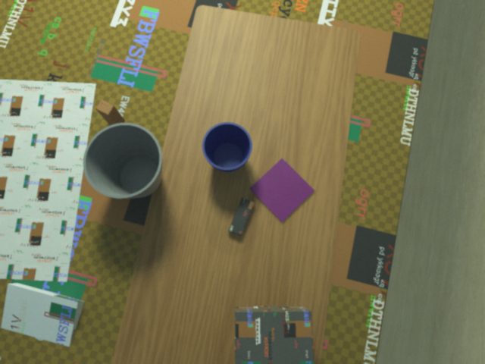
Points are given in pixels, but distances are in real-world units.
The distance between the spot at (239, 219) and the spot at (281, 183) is 8.2 centimeters.
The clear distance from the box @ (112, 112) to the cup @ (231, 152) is 13.4 centimeters.
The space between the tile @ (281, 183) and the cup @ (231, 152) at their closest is 3.1 centimeters.
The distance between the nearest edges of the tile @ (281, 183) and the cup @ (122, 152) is 12.5 centimeters.
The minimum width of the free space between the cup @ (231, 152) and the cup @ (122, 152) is 5.3 centimeters.
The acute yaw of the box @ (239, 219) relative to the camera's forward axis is 20°.
